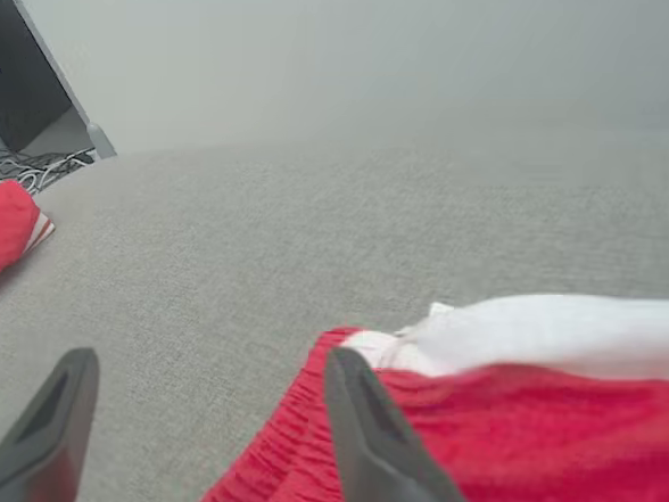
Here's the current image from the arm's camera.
Question: Quick one: depth of point <122, 50>?
Answer: Estimated at 34.7 inches.

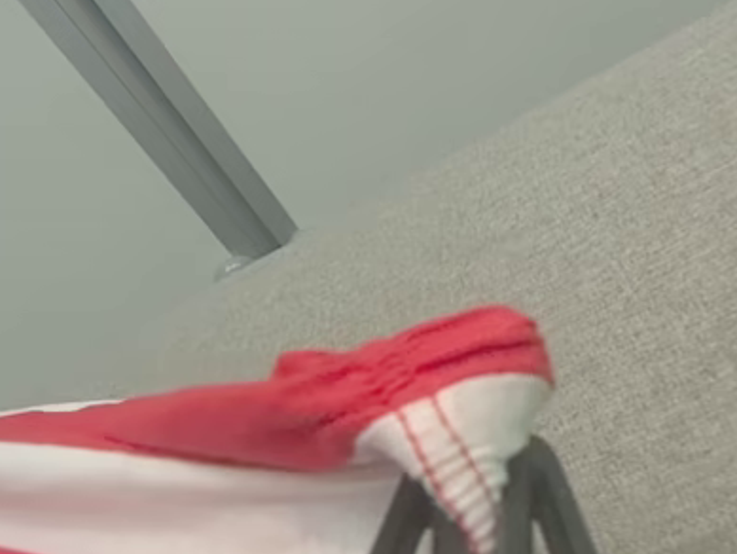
Question: Quick one: depth of point <179, 175>?
Answer: Estimated at 26.5 inches.

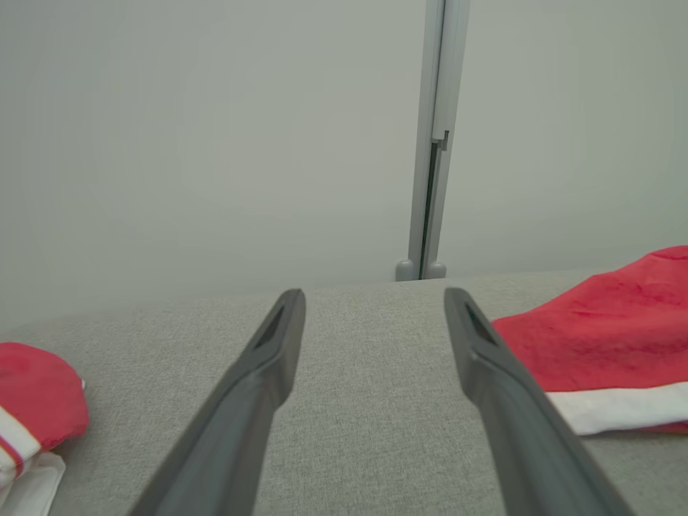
Question: Quick one: depth of point <459, 133>?
Answer: Estimated at 24.9 inches.

